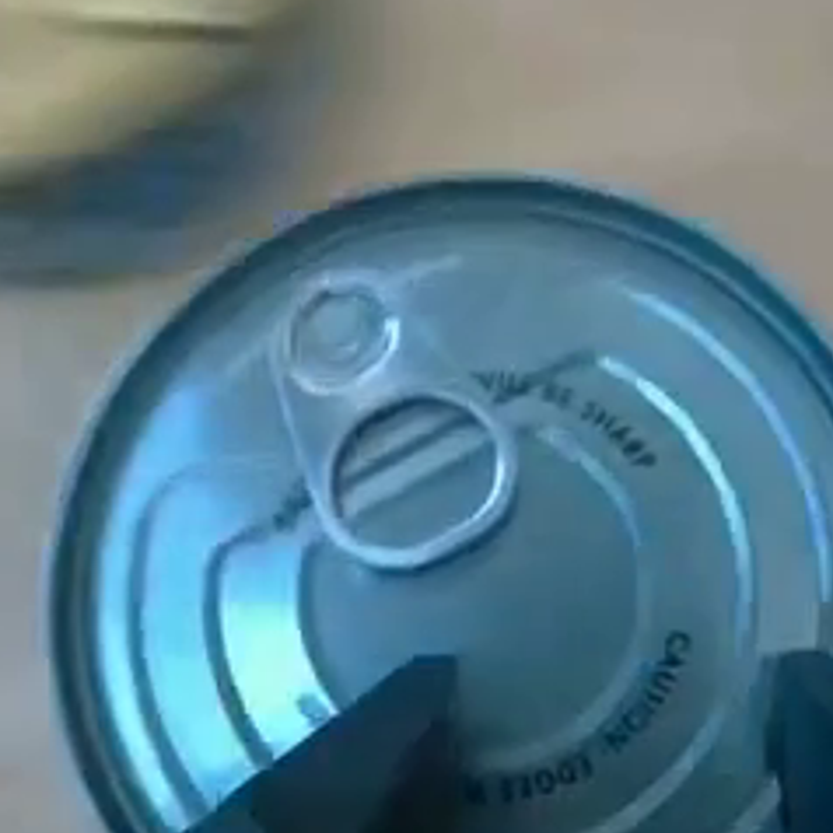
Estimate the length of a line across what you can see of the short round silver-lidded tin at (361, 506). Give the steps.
Actual size ≈ 7.3 cm
Edge pixels: (132, 362), (763, 759)
Size in the image = √((763 − 132)² + (759 − 362)²) = 745 px
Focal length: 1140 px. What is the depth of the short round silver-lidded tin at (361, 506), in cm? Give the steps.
Distance from the camera = focal length × actual size / size in the image = 1140 × 7.3 / 745 = 11.2 cm
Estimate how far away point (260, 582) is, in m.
0.110
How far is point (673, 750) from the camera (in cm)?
10.7
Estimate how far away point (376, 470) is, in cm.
11.1
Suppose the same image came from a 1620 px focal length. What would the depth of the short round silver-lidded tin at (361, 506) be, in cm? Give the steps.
Distance from the camera = focal length × actual size / size in the image = 1620 × 7.3 / 745 = 15.9 cm
